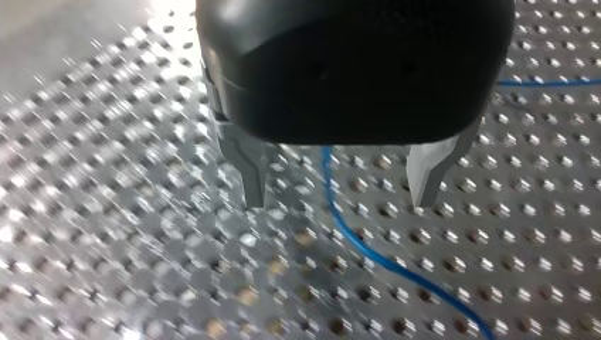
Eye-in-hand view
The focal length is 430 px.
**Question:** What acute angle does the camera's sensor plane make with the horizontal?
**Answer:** 29°

